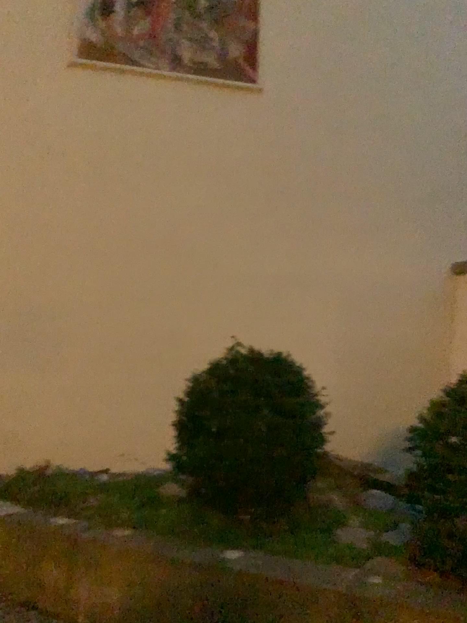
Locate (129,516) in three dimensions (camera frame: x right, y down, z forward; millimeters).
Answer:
(-622, 1268, 3131)

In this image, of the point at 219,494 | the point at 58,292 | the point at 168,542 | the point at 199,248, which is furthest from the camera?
the point at 199,248

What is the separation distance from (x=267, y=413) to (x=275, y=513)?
598 mm

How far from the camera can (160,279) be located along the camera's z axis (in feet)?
15.8

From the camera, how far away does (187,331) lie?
15.8 ft

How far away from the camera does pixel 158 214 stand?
4.82 metres

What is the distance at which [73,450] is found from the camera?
4.50 metres

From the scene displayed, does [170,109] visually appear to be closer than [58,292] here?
No

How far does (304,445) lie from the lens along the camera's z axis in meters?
2.92

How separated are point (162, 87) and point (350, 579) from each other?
4.31 meters

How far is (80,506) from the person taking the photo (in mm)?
3395

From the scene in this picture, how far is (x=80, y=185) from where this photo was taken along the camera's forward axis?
4.67m

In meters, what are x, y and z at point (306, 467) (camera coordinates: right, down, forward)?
(0.42, 0.91, 2.94)

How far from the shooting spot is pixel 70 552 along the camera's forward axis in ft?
10.1

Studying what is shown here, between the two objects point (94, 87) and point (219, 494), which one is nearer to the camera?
point (219, 494)

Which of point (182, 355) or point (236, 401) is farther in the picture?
point (182, 355)

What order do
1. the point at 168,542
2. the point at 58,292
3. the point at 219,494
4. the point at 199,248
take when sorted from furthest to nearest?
the point at 199,248 → the point at 58,292 → the point at 219,494 → the point at 168,542

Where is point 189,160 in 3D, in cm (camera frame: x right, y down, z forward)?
(-40, -136, 493)

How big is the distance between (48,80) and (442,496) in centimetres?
450

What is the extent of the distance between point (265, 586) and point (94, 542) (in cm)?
110

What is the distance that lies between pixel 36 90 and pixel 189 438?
3429 mm

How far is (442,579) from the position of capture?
2291 millimetres

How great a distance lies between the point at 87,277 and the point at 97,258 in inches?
7.7
